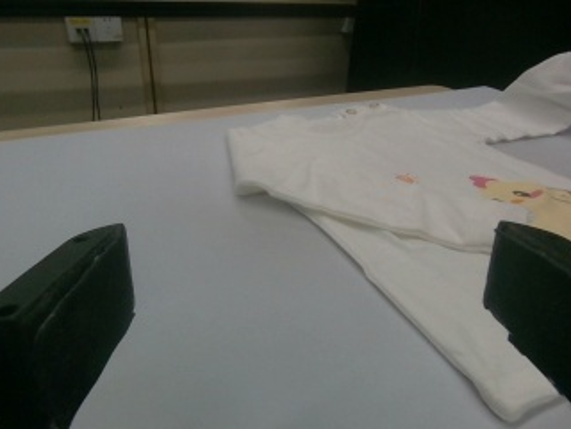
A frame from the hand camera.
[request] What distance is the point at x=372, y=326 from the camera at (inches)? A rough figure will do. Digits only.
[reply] 8
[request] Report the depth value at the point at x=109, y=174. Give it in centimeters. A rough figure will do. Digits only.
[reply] 33
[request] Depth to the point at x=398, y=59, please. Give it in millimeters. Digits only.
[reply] 1290
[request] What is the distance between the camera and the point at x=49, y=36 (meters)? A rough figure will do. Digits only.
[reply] 1.19
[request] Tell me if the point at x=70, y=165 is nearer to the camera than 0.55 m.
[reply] yes
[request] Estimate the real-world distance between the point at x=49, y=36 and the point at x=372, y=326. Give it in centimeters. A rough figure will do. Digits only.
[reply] 141
